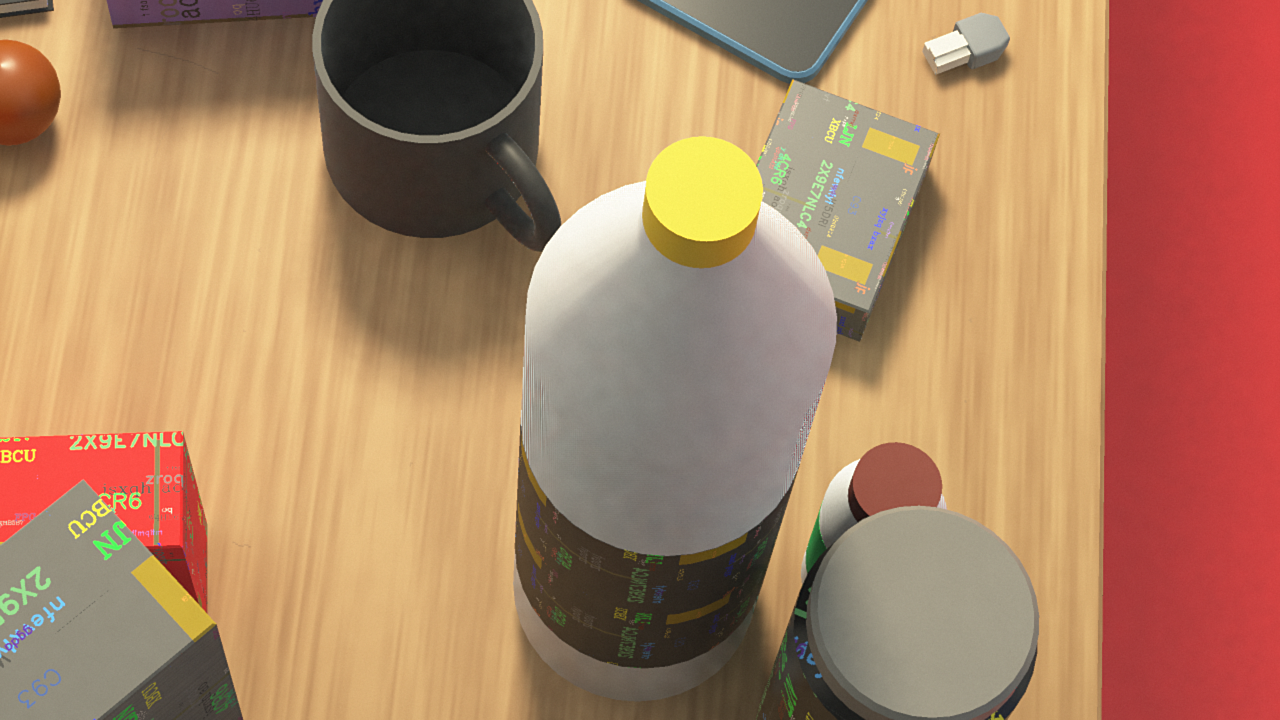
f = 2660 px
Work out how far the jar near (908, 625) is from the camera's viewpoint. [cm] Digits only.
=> 80.4
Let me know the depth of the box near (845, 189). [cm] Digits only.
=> 100.0
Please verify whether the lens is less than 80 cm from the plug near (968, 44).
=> no
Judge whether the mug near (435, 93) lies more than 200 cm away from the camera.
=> no
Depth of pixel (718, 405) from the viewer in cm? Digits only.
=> 72.0
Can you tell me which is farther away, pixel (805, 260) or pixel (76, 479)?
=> pixel (76, 479)
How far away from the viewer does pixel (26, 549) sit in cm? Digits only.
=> 78.9
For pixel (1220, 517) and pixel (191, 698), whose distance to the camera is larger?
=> pixel (1220, 517)
